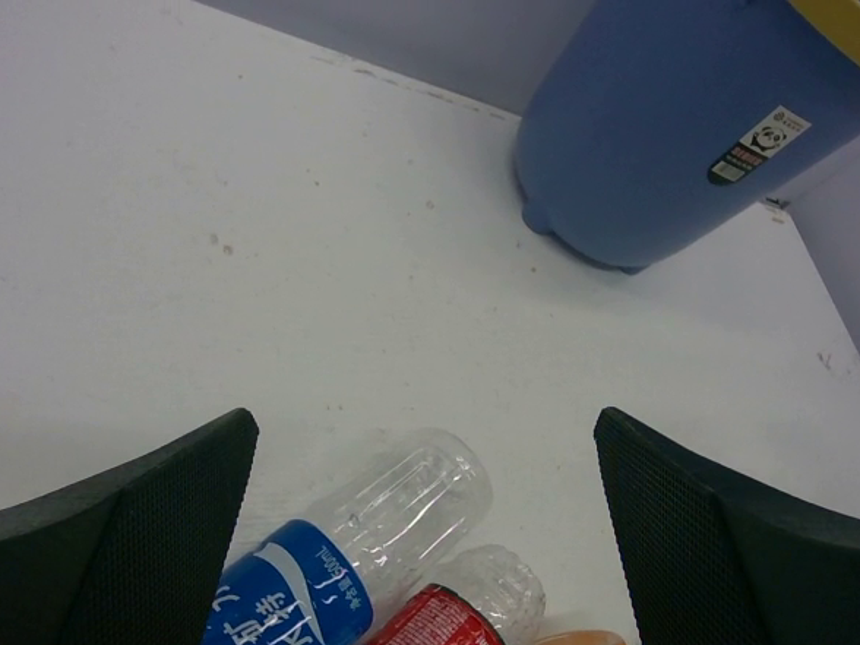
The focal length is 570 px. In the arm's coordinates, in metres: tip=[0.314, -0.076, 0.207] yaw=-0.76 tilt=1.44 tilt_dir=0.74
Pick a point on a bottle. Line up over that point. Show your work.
Bottle: at (328, 578)
Where the gripper would land: (286, 564)
Gap right in the image ~ 0.020 m
Gap up in the image ~ -0.005 m
Image right, in the arm's axes = (cos(yaw), sin(yaw)) = (cos(-0.76), sin(-0.76)) = (0.725, -0.689)
Image up, in the arm's axes = (-sin(yaw), cos(yaw)) = (0.689, 0.725)
Move = gap right * image right + gap up * image up = 0.020 * (0.725, -0.689) + (-0.005) * (0.689, 0.725) = (0.011, -0.017) m
New position = tip + move = (0.314, -0.076) + (0.011, -0.017) = (0.325, -0.093) m
Length of the move = sqrt(0.011**2 + (-0.017)**2) = 0.02025 m
Lined up already (within 0.02 m)? 0.02025 >= 0.02, so no
